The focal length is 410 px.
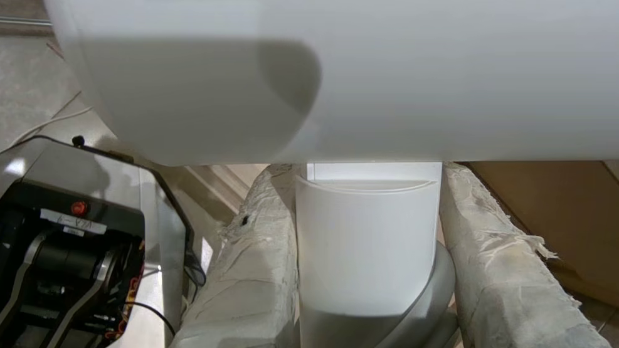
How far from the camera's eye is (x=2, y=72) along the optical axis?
1.053 m

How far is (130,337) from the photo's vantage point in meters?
0.893

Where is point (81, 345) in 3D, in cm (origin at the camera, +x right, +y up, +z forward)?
(-49.3, -37.4, 89.3)

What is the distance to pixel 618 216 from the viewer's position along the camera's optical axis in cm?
46.2

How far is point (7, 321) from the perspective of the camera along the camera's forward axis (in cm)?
83.4

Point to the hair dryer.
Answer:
(372, 63)

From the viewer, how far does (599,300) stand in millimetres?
724

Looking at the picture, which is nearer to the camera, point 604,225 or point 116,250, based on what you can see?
point 604,225

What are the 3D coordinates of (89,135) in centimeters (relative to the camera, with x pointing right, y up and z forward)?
(-55.5, 9.6, 107.5)

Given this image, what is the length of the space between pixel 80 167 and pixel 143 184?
4.86 inches

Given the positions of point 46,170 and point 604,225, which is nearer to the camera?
point 604,225

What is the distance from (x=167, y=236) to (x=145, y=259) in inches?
2.80

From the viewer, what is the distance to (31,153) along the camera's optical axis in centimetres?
83.5

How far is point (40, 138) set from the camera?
83.8cm

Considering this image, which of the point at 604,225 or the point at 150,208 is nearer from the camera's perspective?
the point at 604,225

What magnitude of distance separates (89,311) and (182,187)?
1.203 ft

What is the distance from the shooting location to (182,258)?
89.9cm

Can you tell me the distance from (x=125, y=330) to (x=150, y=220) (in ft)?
0.832
